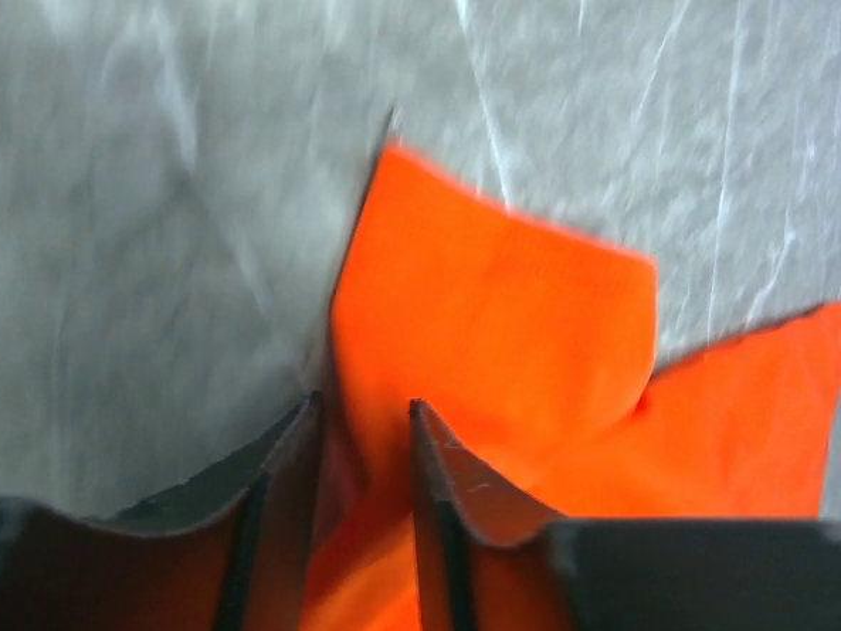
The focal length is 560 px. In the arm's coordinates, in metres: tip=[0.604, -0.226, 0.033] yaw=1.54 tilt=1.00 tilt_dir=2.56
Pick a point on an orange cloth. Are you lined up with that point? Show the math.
Orange cloth: pixel (502, 318)
Where the gripper would land if lowered straight down: (349, 406)
Error right in the image ≈ 0.060 m
Error up in the image ≈ 0.023 m
Image right, in the arm's axes = (cos(yaw), sin(yaw)) = (cos(1.54), sin(1.54)) = (0.031, 1.000)
Image up, in the arm's axes = (-sin(yaw), cos(yaw)) = (-1.000, 0.031)
Move = error right · image right + error up · image up = 0.060 · (0.031, 1.000) + 0.023 · (-1.000, 0.031) = (-0.021, 0.061) m
Goal = tip + move = (0.604, -0.226) + (-0.021, 0.061) = (0.583, -0.165) m
Length of the move = √((-0.021)² + 0.061²) = 0.065 m
Lined up (within 0.02 m)? 0.065 ≥ 0.02, so no
